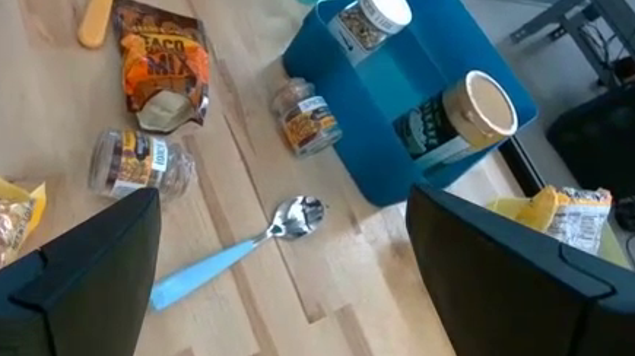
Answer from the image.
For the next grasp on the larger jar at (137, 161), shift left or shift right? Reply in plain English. Left, that's it.
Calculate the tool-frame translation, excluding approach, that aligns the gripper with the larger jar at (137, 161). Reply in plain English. The gripper should go 7.7 centimetres to the left and 5.9 centimetres down.
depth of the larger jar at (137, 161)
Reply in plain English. Looks like 27.8 centimetres.
